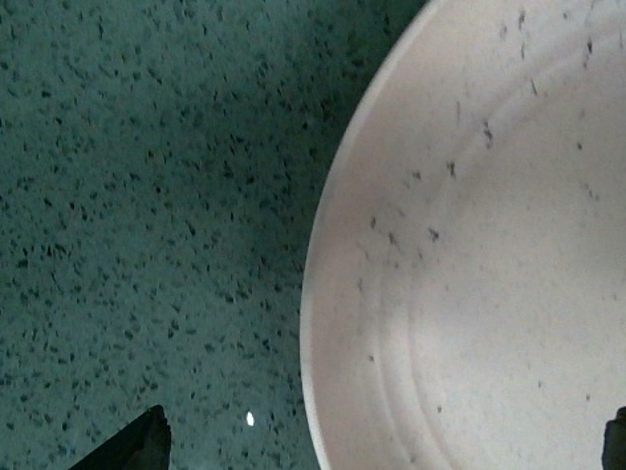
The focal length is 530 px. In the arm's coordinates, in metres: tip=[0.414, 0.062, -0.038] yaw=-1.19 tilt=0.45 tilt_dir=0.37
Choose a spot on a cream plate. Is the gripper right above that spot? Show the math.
Cream plate: pixel (535, 258)
Going straight down, the gripper lands at: (368, 384)
Gap right in the image ≈ 0.047 m
Gap up in the image ≈ 0.036 m
Image right, in the arm's axes = (cos(yaw), sin(yaw)) = (cos(-1.19), sin(-1.19)) = (0.372, -0.928)
Image up, in the arm's axes = (-sin(yaw), cos(yaw)) = (0.928, 0.372)
Move = gap right × image right + gap up × image up = 0.047 × (0.372, -0.928) + 0.036 × (0.928, 0.372) = (0.051, -0.030) m
Goal = tip + move = (0.414, 0.062) + (0.051, -0.030) = (0.465, 0.032) m
Length of the move = √(0.051² + (-0.030)²) = 0.059 m
Lined up (within 0.02 m)? 0.059 ≥ 0.02, so no
